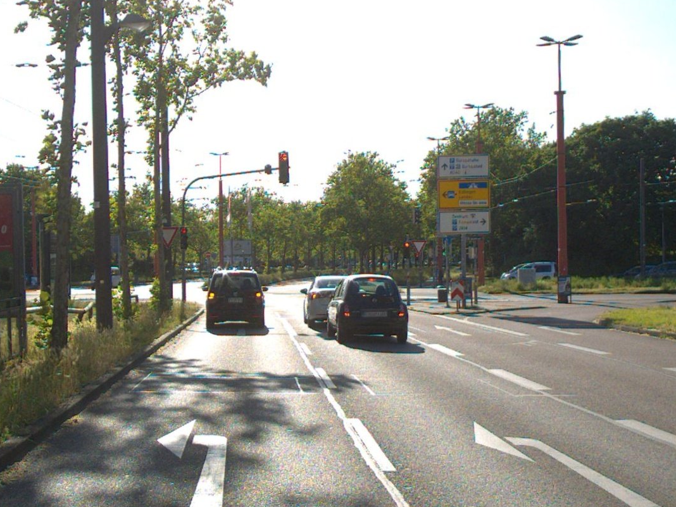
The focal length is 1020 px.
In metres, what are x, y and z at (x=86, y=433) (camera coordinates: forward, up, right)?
(9.89, -1.68, -2.47)

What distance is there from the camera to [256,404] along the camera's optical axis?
1212 centimetres

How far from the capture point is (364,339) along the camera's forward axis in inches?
973

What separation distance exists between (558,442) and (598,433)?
822 mm

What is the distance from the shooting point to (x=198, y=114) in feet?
112

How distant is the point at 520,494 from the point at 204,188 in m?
40.3

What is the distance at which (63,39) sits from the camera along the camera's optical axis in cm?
1479

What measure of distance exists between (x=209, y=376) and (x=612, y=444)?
7476 mm

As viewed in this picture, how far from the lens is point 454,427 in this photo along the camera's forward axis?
10.8 meters

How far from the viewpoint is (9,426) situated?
899 cm

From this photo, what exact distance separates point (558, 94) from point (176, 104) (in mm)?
24855

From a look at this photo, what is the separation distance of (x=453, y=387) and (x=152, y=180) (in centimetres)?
2086

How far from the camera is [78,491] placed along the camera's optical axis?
7.16m

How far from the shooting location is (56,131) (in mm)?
14721

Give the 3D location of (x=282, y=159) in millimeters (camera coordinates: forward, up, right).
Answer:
(38382, 3375, -2097)

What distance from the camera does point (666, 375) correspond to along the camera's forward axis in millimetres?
16404

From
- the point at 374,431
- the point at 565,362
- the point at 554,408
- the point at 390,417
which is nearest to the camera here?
the point at 374,431

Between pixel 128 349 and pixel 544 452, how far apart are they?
36.2 feet

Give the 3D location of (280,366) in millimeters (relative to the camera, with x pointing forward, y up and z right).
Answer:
(17640, -1857, -997)

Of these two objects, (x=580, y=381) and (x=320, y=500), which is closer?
(x=320, y=500)

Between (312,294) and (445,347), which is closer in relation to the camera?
(445,347)

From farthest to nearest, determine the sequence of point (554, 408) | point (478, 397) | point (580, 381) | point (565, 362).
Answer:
point (565, 362), point (580, 381), point (478, 397), point (554, 408)
